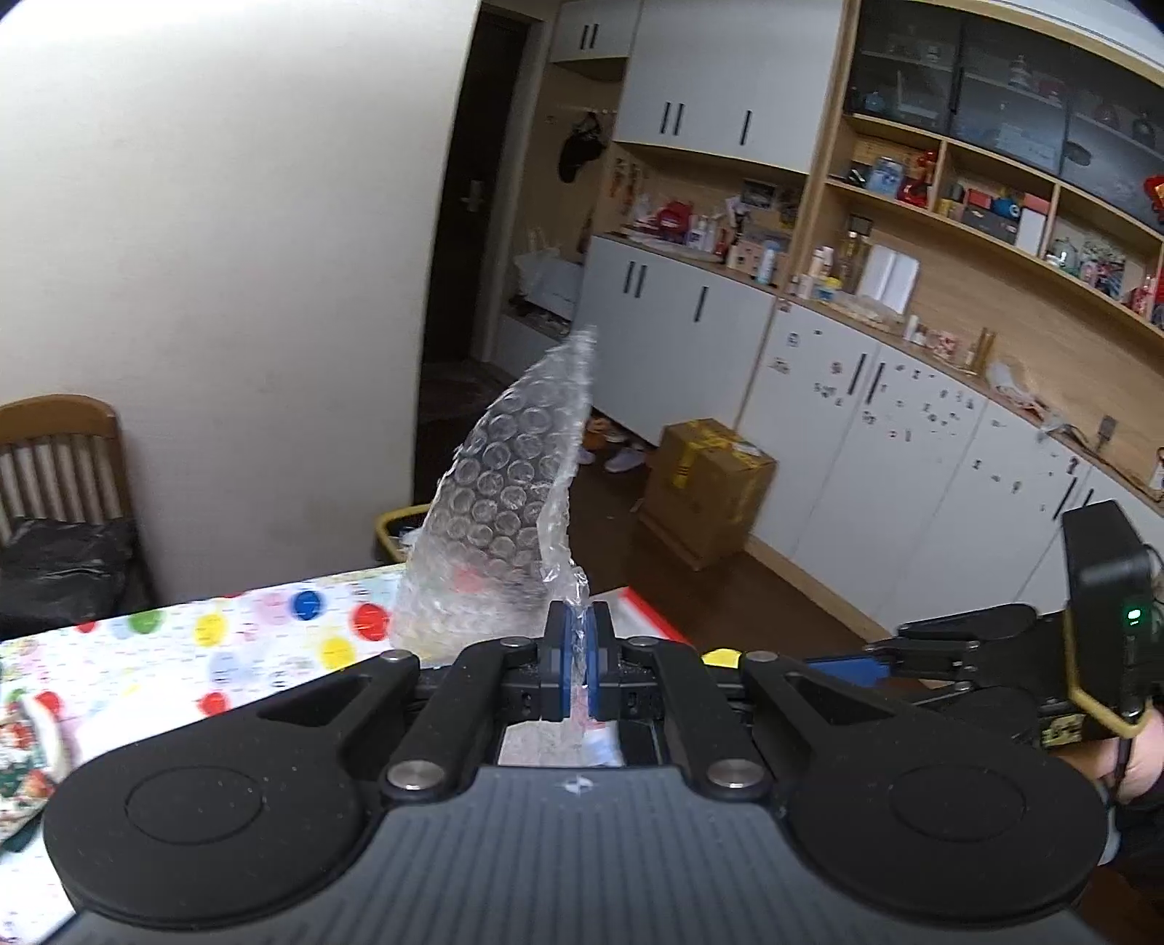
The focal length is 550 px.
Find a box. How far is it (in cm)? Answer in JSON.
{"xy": [709, 480], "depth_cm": 184.0}
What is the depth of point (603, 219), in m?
2.36
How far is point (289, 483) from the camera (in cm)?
119.8
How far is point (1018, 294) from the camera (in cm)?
132.3
